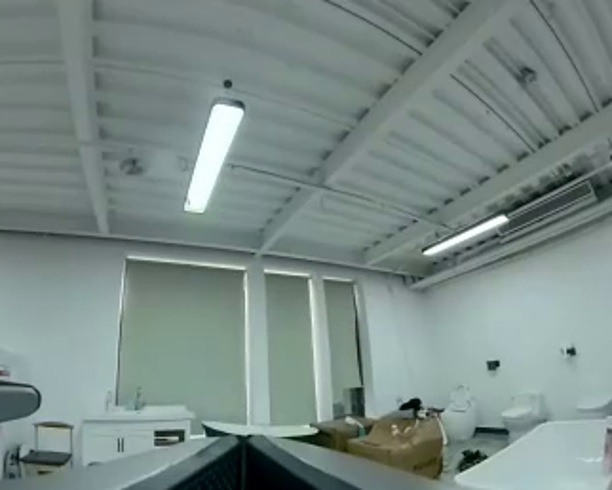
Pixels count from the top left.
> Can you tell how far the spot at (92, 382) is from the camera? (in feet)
7.0 ft
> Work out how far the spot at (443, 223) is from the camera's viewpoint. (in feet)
10.6 ft
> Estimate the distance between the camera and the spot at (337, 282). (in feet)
14.1 ft
